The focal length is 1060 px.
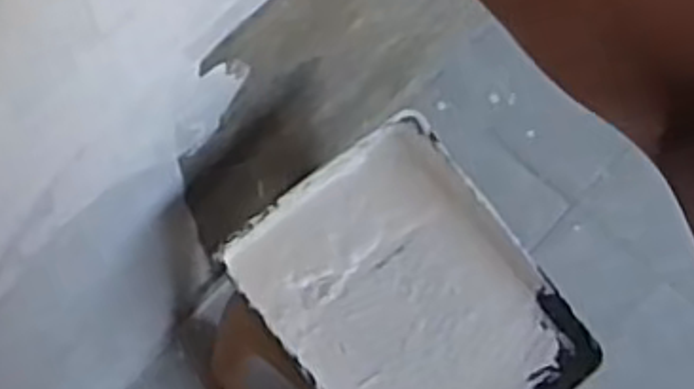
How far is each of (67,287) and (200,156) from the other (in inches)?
7.52

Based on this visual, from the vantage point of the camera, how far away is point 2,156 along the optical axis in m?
0.77

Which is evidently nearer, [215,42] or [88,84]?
[88,84]

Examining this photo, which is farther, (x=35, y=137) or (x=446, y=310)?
(x=446, y=310)

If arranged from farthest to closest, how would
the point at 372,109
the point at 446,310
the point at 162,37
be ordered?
the point at 372,109 → the point at 446,310 → the point at 162,37

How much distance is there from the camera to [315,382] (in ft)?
3.44

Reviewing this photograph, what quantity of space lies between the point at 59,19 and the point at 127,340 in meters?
0.76

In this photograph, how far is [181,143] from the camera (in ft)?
3.41

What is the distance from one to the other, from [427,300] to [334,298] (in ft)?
0.33

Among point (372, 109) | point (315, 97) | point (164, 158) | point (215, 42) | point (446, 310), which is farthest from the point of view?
point (372, 109)

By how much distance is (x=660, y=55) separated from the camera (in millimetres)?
358

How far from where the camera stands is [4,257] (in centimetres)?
88.9

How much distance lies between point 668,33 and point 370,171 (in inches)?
31.58

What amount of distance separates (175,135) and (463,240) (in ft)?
1.12

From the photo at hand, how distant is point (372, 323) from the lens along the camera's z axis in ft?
3.71

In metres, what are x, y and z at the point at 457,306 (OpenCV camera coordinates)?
(0.121, 0.122, 1.145)

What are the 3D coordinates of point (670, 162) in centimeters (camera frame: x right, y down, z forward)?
(12.1, -1.2, 39.8)

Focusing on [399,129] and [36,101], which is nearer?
[36,101]

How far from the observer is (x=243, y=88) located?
1065mm

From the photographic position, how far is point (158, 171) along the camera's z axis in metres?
1.04

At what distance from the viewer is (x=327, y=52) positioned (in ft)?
3.89

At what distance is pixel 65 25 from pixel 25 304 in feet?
1.17

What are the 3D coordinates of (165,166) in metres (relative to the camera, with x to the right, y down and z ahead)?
(-0.181, -0.028, 1.056)
